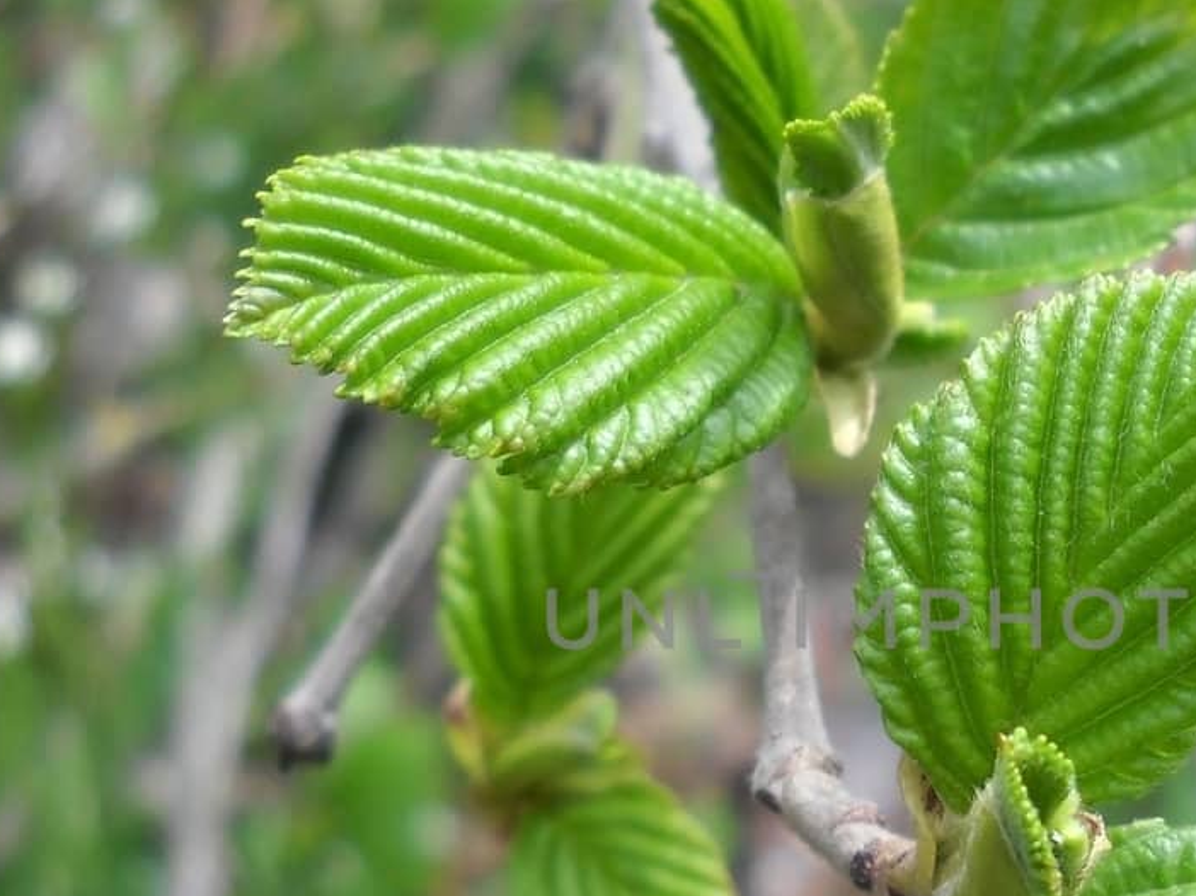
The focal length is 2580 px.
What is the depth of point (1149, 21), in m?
0.211
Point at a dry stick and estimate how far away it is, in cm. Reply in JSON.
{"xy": [367, 617], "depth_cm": 21.7}
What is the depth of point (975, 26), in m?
0.210
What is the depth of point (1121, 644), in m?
0.188
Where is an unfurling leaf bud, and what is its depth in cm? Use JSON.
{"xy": [844, 232], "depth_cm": 19.7}
